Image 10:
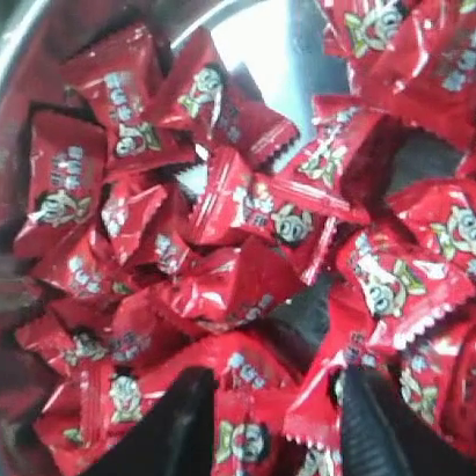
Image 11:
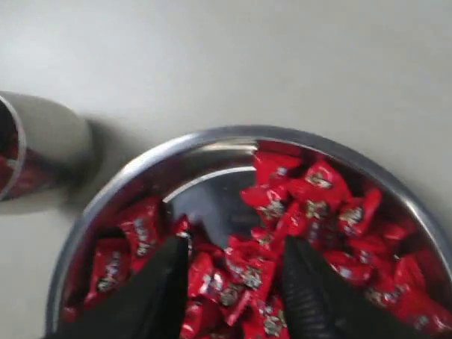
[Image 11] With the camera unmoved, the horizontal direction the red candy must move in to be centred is right.
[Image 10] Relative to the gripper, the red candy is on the left.
